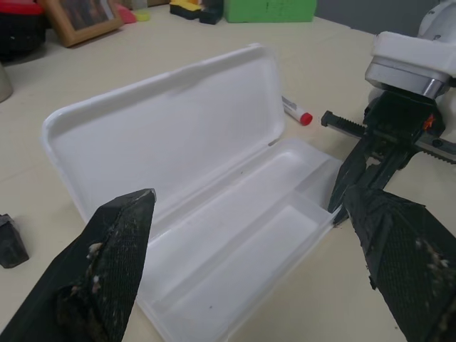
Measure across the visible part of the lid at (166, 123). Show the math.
Actual size ≈ 10.0 cm
Edge pixels: (151, 78), (190, 195)
Size in the image = √((190 − 151)² + (195 − 78)²) = 123 px
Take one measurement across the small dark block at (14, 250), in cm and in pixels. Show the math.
Actual size ≈ 3.1 cm
Edge pixels: (14, 223), (14, 266)
Size in the image = 266 − 223 = 43 px
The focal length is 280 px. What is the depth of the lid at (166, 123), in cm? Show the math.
Depth = focal length × actual size / size in the image = 280 × 10.0 / 123 = 22.8 cm
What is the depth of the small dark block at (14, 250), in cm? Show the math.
Depth = focal length × actual size / size in the image = 280 × 3.1 / 43 = 20.2 cm
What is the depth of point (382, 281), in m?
0.08
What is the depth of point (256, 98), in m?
0.28
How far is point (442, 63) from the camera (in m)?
0.16
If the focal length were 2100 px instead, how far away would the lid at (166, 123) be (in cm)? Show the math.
Depth = focal length × actual size / size in the image = 2100 × 10.0 / 123 = 170.7 cm
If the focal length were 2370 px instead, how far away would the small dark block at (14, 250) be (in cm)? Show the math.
Depth = focal length × actual size / size in the image = 2370 × 3.1 / 43 = 170.9 cm
